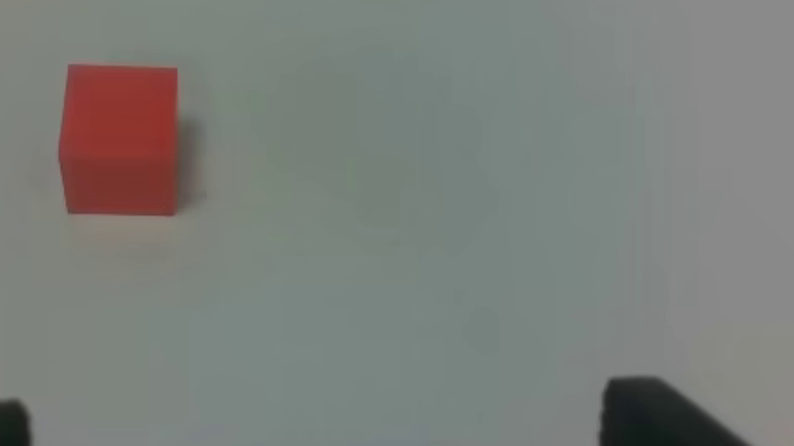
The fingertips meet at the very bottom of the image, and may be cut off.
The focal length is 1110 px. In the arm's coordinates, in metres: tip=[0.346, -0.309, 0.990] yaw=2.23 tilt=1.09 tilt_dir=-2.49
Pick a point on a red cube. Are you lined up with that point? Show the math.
Red cube: pixel (121, 138)
Spot straight below the gripper: below the image
Offset right in the image ≈ -0.043 m
Offset up in the image ≈ 0.201 m
Image right, in the arm's axes = (cos(yaw), sin(yaw)) = (cos(2.23), sin(2.23)) = (-0.612, 0.790)
Image up, in the arm's axes = (-sin(yaw), cos(yaw)) = (-0.790, -0.612)
Move = offset right * image right + offset up * image up = -0.043 * (-0.612, 0.790) + 0.201 * (-0.790, -0.612) = (-0.132, -0.157) m
New position = tip + move = (0.346, -0.309) + (-0.132, -0.157) = (0.214, -0.466) m
Distance to move = sqrt((-0.132)^2 + (-0.157)^2) = 0.205 m
Lined up (within 0.02 m)? 0.205 >= 0.02, so no
